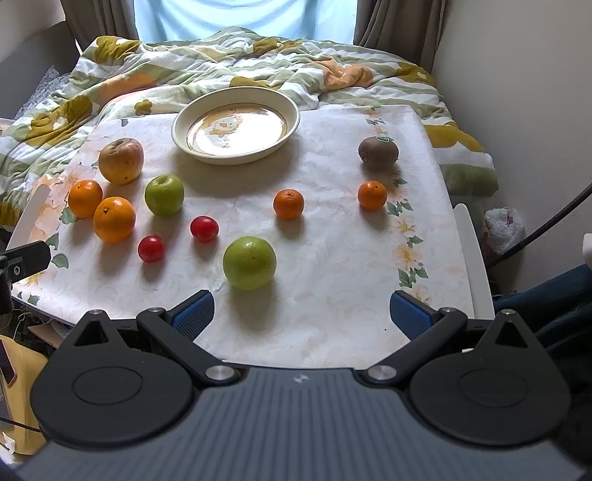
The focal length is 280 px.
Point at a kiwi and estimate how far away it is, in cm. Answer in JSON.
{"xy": [379, 152], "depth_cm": 35.8}
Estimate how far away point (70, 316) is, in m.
0.23
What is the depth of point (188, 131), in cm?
40.3
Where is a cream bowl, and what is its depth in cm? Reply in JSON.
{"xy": [231, 125], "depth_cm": 41.9}
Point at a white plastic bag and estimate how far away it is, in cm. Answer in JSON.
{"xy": [504, 222], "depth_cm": 67.5}
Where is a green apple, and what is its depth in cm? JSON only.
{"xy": [249, 261], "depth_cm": 24.9}
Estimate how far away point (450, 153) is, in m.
0.57
